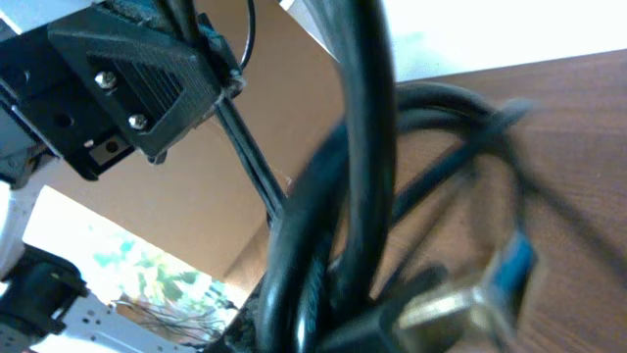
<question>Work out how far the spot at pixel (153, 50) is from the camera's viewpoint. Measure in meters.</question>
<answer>0.109 m</answer>
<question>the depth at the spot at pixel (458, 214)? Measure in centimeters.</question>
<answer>48.3 cm</answer>
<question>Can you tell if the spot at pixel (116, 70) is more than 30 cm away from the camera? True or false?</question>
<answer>false</answer>
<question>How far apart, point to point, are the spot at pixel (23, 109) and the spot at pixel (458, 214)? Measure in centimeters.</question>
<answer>50.0 cm</answer>
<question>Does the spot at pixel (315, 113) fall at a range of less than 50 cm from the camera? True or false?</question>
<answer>false</answer>
